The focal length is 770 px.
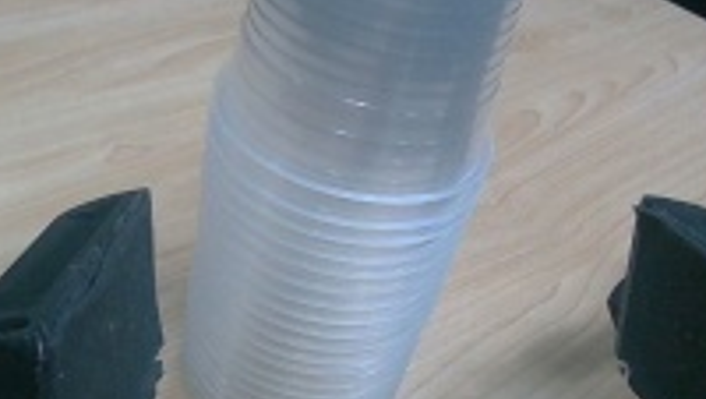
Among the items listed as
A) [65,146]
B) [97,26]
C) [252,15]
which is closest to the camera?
[252,15]

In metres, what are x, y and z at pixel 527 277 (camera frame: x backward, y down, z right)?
(-0.315, 0.032, 0.071)

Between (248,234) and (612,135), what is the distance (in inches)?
11.89

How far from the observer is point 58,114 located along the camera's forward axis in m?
0.330

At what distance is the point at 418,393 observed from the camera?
0.253 metres

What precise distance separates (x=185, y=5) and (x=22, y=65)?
114mm

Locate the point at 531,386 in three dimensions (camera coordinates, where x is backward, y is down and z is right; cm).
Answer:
(-26.7, 6.5, 6.2)

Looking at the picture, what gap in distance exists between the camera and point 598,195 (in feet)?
1.235

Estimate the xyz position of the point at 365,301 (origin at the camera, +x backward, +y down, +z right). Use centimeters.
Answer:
(-19.0, 2.5, 0.3)

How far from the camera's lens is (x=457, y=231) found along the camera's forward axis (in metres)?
0.199

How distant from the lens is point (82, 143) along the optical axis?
31.9 cm

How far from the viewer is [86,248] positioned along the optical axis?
83mm

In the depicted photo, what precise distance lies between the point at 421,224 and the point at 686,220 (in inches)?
3.71

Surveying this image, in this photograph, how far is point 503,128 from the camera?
408 mm

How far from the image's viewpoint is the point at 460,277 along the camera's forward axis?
0.305m

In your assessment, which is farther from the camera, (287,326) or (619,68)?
(619,68)

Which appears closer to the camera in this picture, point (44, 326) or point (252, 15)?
point (44, 326)

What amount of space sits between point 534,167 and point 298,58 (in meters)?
0.246

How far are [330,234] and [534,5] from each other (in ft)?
1.431

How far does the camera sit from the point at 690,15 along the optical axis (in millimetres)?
617

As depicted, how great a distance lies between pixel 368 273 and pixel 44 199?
159 millimetres

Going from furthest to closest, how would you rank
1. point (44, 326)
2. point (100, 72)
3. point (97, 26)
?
point (97, 26), point (100, 72), point (44, 326)

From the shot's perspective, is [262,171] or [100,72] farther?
[100,72]
